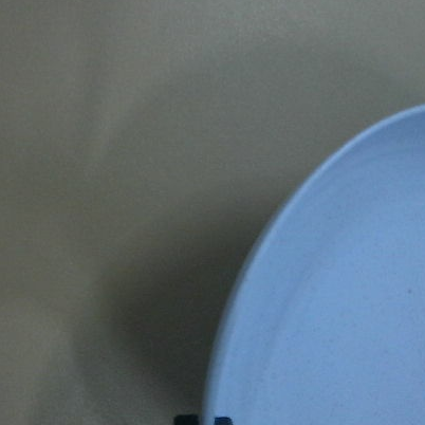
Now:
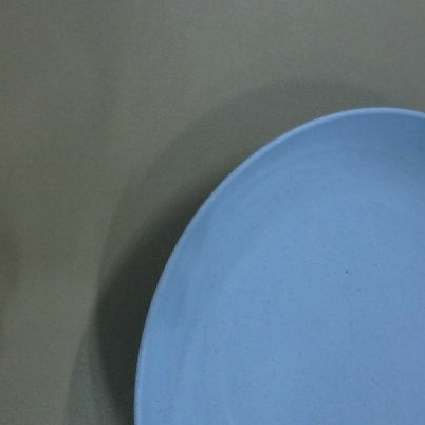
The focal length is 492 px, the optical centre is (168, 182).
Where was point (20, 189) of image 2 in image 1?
[64, 299]
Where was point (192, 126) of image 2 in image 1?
[218, 227]
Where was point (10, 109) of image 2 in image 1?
[53, 227]
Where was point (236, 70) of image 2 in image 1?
[257, 171]
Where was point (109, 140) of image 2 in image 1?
[143, 247]
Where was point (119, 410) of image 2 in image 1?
out of view
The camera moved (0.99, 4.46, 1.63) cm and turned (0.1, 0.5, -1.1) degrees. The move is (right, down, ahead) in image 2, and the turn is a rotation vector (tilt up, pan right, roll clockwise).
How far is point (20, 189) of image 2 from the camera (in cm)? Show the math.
In image 1: (64, 299)
Lens distortion: small
Without the rotation = (64, 299) rotated by (-0.1, -0.5, 1.1) degrees = (57, 298)
Disparity in y = 298 − 189 = 109 px
Pixels from centre = 298 − 182 = 116 px
Depth = (focal length × move down − pixels from centre × move ahead) / disparity = (492 × 4.46 − 116 × 1.63) / 109 = (2194.32 − 189.08) / 109 = 2005.24 / 109 = 18.4 cm
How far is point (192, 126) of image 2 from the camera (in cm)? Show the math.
In image 1: (218, 227)
Lens distortion: small
Without the rotation = (218, 227) rotated by (-0.1, -0.5, 1.1) degrees = (213, 229)
Disparity in y = 229 − 126 = 103 px
Pixels from centre = 229 − 182 = 47 px
Depth = (focal length × move down − pixels from centre × move ahead) / disparity = (492 × 4.46 − 47 × 1.63) / 103 = (2194.32 − 76.61) / 103 = 2117.71 / 103 = 20.6 cm
